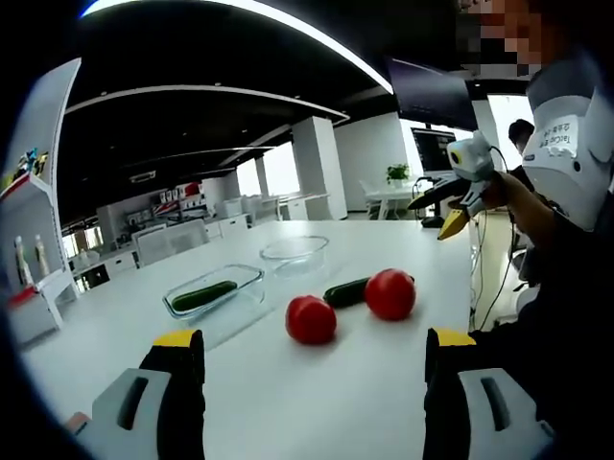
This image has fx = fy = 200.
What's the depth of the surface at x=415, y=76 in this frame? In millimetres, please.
I'd say 646 millimetres.
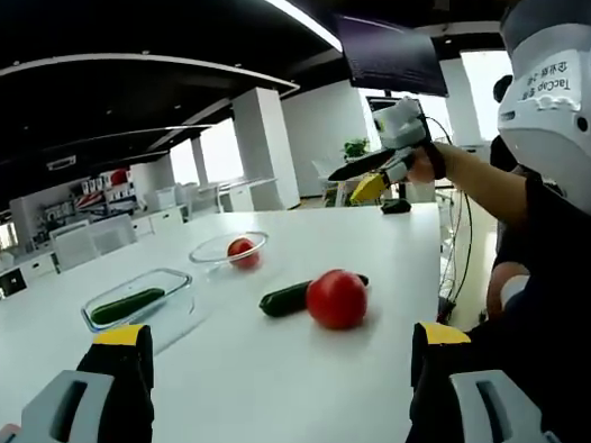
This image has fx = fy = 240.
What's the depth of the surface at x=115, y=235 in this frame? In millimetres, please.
I'd say 926 millimetres.
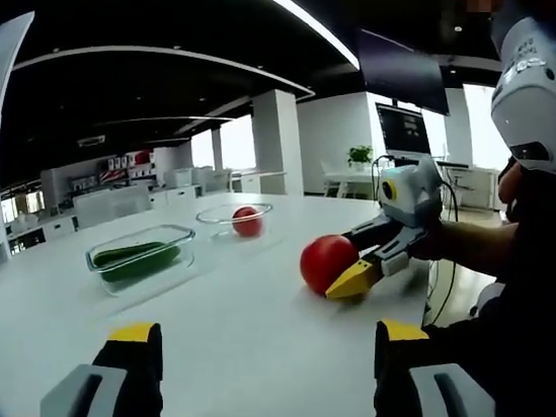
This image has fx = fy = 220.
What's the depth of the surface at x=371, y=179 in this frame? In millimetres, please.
I'd say 2158 millimetres.
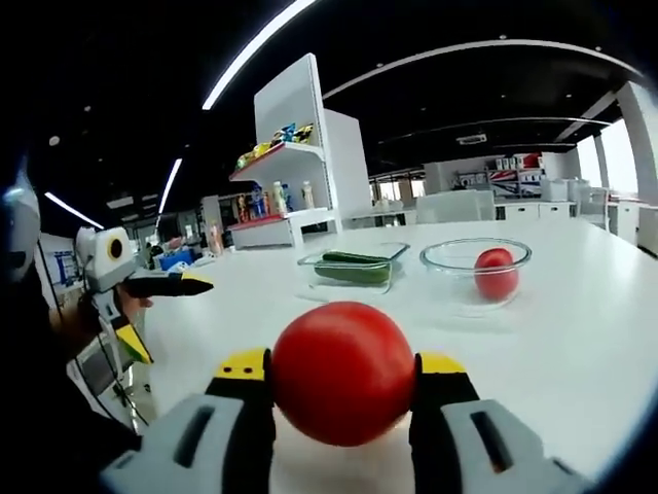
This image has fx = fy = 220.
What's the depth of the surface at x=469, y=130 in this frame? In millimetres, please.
I'd say 4641 millimetres.
